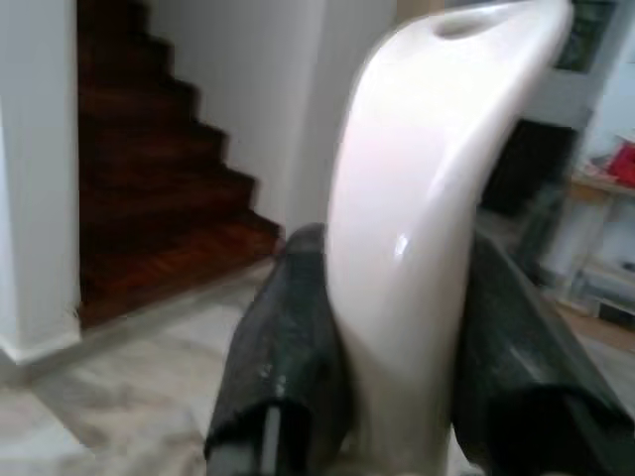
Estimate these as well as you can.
is the surface at (352,301) nearer to camera compared to the surface at (17,95)
[1] No [2] Yes
[2]
What distance separates the surface at (52,186) from the camera?
[1] 487 mm [2] 1710 mm [3] 912 mm [4] 260 mm
[3]
Checking: how far is the surface at (52,186) from the surface at (17,95)?
[1] 128 mm [2] 201 mm [3] 82 mm [4] 314 mm
[2]
What is the distance between the camera and the surface at (52,20)?
[1] 210 mm [2] 524 mm [3] 332 mm [4] 829 mm
[4]
please estimate depth for the surface at (5,267)
[1] 892 mm [2] 1290 mm
[1]
What distance is the surface at (331,298) from the camera at?
[1] 231 mm [2] 121 mm [3] 63 mm
[3]
